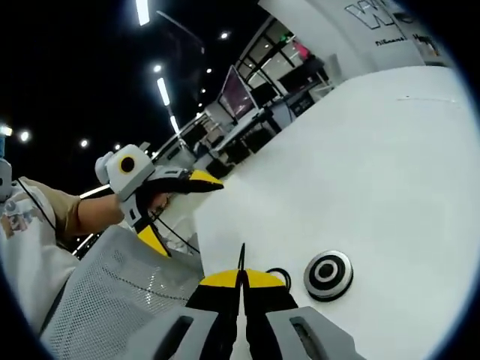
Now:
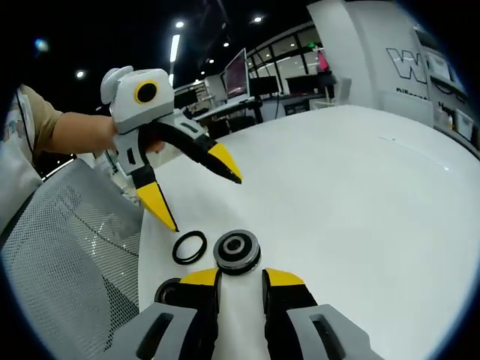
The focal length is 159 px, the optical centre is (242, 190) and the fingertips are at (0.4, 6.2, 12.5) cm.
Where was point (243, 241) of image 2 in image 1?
[334, 264]
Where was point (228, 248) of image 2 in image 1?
[320, 276]
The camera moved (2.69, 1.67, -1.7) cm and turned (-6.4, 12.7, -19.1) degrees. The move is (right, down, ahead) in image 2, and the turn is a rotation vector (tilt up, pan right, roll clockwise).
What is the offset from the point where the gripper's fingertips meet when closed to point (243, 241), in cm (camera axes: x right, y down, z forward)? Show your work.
Same point in image 1: (334, 264)
Lens distortion: too large to triangulate
Depth by eye: about 13.5 cm
Right of the camera: about 0.1 cm
Down from the camera: about 4.5 cm
From the fingertips = (right, down, depth) - fingertips = (0.1, 4.5, 13.5) - (0.4, 6.2, 12.5) = (-0.3, -1.7, 1.0) cm
Between the fingers? maybe
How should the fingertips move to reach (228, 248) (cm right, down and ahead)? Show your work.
Same point in image 1: (320, 276)
Lens distortion: too large to triangulate
Depth by eye: about 13.3 cm
Right of the camera: about -1.2 cm
Down from the camera: about 5.1 cm
From the fingertips = (right, down, depth) - fingertips = (-1.2, 5.1, 13.3) - (0.4, 6.2, 12.5) = (-1.6, -1.1, 0.8) cm
Between the fingers? maybe
